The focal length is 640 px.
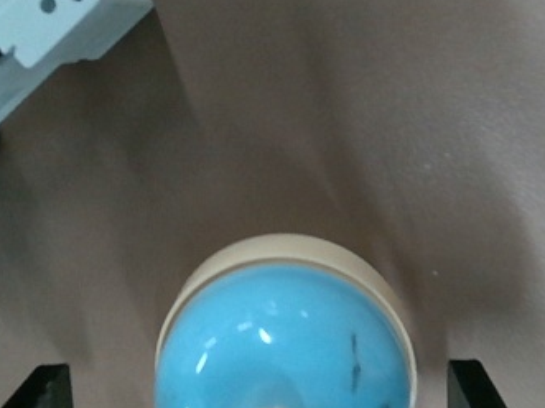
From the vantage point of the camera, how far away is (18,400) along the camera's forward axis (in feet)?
0.45

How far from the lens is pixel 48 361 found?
177mm

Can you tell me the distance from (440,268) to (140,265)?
0.248ft

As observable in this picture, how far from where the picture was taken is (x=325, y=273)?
146 millimetres

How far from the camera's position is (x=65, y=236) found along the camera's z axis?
0.547ft

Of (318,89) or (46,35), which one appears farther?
(318,89)

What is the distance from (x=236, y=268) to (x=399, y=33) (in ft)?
0.22

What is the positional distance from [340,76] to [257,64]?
2.0 cm

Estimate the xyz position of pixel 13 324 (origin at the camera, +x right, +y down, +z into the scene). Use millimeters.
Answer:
(-68, 32, 175)

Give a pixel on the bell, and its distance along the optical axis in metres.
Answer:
(285, 392), 0.130 metres

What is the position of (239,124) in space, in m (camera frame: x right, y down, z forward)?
(-0.008, -0.020, 0.154)

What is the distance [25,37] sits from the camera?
0.391 feet

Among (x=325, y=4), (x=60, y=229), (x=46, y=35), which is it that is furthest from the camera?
(x=60, y=229)

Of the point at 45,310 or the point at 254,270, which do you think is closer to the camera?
the point at 254,270

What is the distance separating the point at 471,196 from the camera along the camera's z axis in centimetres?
15.2

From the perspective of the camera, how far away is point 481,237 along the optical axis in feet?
0.51

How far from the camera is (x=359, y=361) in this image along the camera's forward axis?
13.3cm

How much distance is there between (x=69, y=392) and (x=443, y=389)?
92 mm
